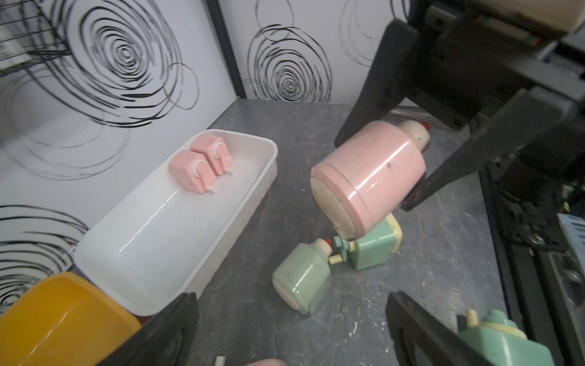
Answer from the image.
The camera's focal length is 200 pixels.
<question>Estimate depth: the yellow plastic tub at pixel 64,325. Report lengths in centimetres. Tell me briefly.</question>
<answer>About 32.7 cm.</answer>
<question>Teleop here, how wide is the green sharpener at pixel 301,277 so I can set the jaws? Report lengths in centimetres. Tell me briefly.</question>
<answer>Close to 8.5 cm.</answer>
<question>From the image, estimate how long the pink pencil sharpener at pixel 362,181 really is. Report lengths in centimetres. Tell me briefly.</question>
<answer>Approximately 8.7 cm.</answer>
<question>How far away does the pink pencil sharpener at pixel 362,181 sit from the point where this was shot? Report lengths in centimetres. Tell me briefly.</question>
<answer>Close to 11.9 cm.</answer>
